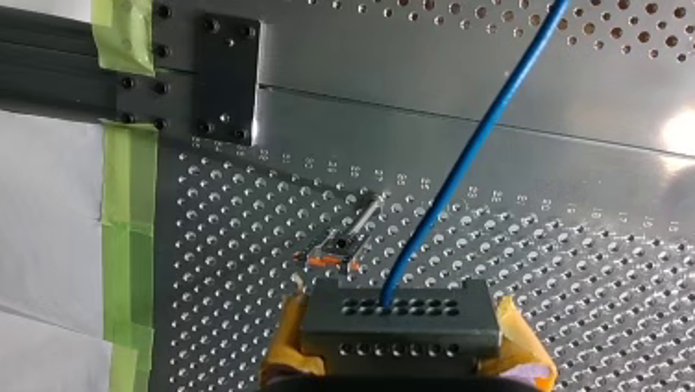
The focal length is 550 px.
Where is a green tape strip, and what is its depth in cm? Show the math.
Pixel: (124, 60)
Edges: (95, 37), (150, 37)
Size in pixels = 150 - 95 = 55 px
True size ≈ 4.7 cm
Depth = focal length * true size / size in pixels = 550 * 4.7 / 55 = 47.0 cm
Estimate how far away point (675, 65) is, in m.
0.412
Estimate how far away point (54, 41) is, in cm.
47.5
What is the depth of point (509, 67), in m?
0.428
